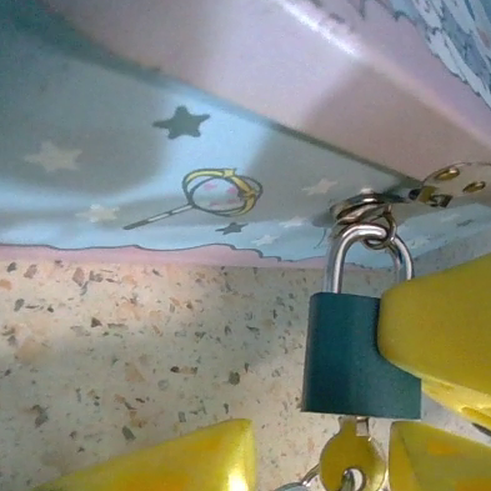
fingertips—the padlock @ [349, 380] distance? roughly 15 millimeters
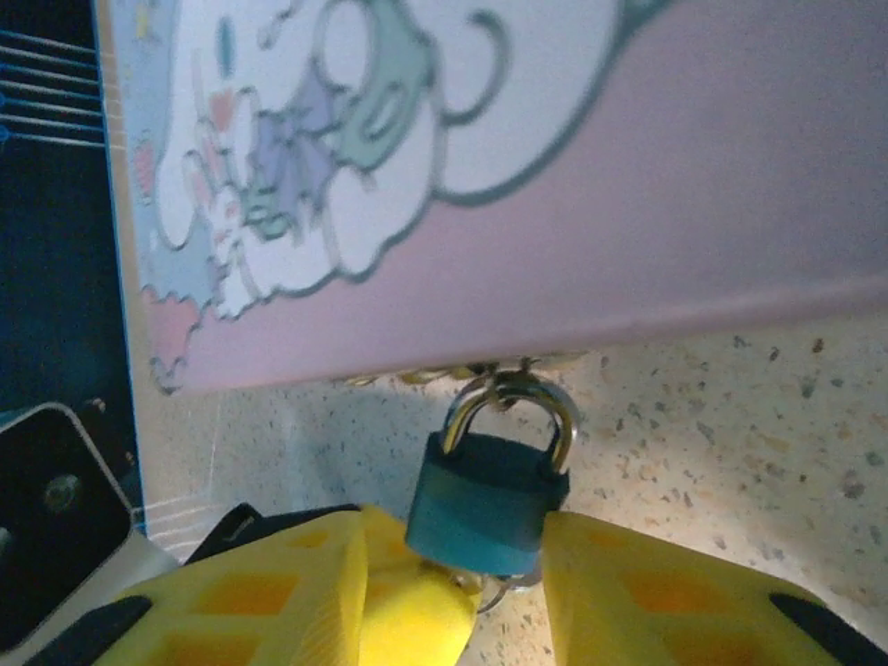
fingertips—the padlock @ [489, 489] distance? roughly 11 millimeters
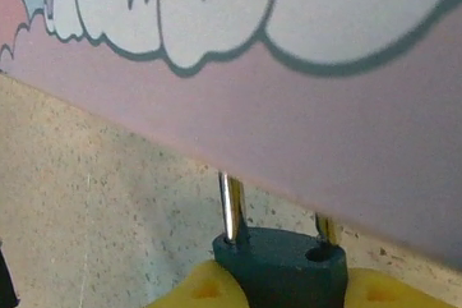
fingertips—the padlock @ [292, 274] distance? roughly 16 millimeters
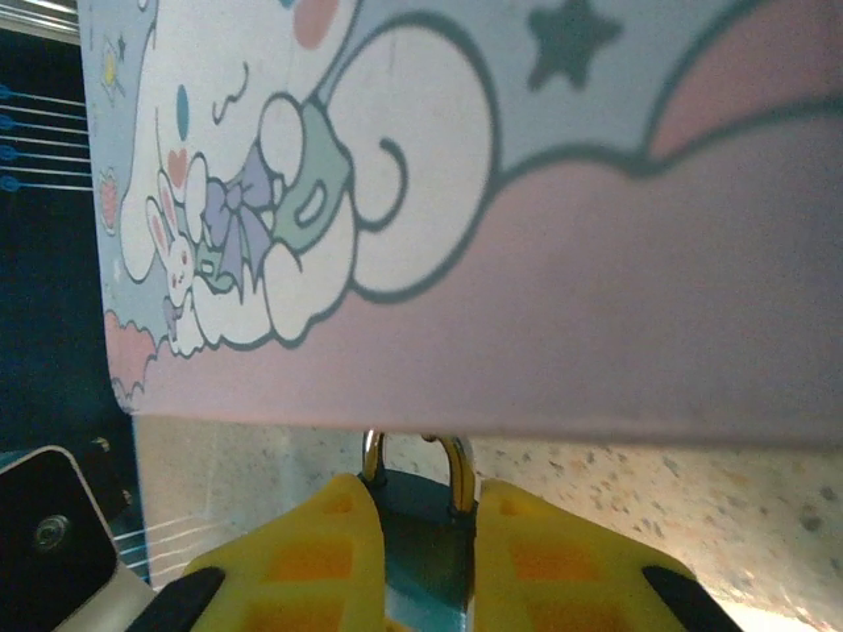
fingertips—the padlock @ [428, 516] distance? roughly 10 millimeters
